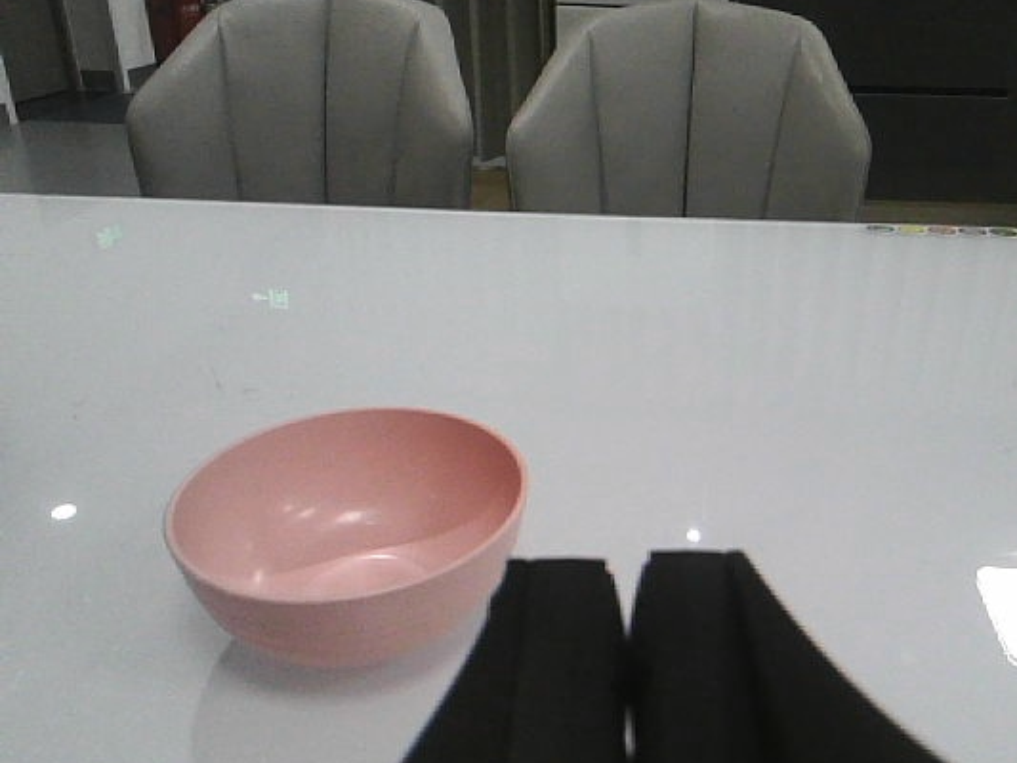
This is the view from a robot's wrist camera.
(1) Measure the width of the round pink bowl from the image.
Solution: 12.3 cm
